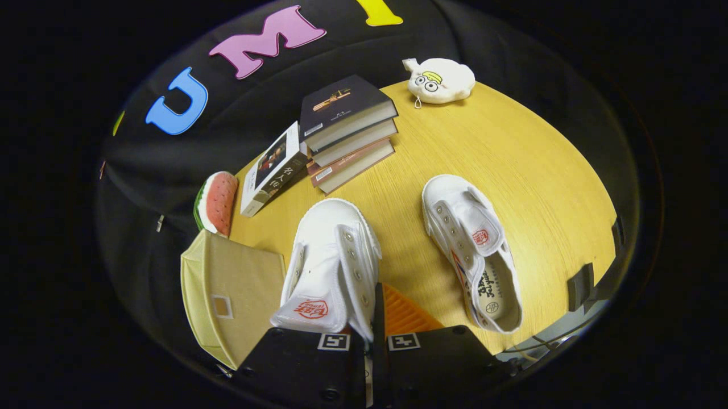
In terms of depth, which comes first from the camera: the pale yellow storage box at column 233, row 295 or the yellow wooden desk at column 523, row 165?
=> pale yellow storage box
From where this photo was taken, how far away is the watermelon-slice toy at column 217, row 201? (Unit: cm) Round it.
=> 43
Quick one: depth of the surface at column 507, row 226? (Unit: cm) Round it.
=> 21
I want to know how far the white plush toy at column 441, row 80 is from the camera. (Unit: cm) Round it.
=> 29
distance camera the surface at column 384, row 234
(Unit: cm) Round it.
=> 28
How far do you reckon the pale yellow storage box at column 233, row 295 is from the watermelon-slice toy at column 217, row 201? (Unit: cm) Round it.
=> 41
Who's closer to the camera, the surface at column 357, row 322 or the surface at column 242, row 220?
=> surface at column 357, row 322
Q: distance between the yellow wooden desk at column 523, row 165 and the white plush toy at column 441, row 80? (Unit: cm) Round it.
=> 27
